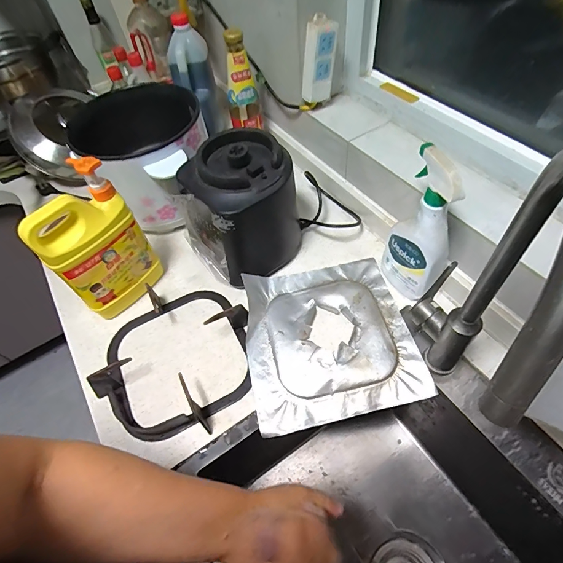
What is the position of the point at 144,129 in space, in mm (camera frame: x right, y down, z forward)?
(-324, -357, 841)

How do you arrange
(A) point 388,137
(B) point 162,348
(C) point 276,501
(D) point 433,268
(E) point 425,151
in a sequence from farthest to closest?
(A) point 388,137, (B) point 162,348, (D) point 433,268, (E) point 425,151, (C) point 276,501

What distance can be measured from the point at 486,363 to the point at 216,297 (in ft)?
1.483

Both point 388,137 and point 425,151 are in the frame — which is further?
point 388,137

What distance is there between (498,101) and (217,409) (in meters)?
0.982

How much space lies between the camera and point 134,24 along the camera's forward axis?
0.979 m

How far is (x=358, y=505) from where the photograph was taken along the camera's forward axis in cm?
63.5

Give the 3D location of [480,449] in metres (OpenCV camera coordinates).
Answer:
(0.351, 0.295, 0.627)

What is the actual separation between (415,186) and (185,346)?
470mm

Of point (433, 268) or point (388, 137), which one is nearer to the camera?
point (433, 268)

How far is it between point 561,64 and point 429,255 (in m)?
0.696

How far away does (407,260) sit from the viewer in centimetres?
57.1

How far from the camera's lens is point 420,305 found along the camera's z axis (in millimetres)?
511

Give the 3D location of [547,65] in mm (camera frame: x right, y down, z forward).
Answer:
(623, -505, 835)

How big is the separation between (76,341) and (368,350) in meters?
0.505

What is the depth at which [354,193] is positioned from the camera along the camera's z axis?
72.3cm

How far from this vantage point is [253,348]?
57.5cm

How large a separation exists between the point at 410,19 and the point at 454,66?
0.190 metres

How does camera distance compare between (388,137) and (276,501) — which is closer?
(276,501)

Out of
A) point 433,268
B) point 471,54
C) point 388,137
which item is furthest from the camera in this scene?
point 471,54

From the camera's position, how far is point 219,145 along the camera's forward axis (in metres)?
0.588

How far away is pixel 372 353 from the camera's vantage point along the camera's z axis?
22.10 inches

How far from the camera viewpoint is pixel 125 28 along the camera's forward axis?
932 millimetres
